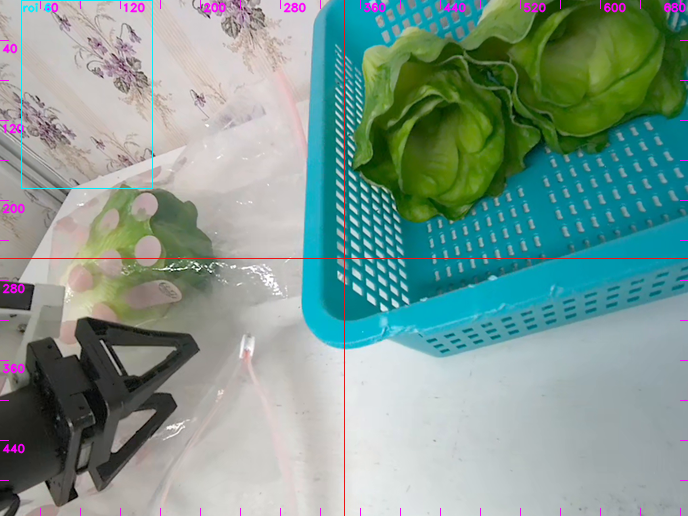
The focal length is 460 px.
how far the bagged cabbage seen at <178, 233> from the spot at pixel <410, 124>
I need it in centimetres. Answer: ~24.0 cm
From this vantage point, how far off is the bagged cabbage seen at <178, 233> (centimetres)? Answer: ~42.8 cm
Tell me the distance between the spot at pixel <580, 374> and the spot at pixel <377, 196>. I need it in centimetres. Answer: ~17.8 cm
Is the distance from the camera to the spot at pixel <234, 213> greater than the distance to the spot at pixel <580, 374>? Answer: yep
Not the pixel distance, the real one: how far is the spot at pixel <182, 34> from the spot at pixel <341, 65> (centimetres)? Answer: ~30.5 cm
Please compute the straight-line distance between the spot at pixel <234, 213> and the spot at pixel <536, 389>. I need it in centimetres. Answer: ~37.5 cm
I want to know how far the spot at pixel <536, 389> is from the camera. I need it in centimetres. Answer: ~26.6 cm
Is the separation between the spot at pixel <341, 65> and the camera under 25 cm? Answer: nope
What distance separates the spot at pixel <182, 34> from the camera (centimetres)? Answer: ~60.5 cm
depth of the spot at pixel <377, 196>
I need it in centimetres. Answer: ~35.1 cm
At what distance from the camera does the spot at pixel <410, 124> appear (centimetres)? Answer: ~30.8 cm
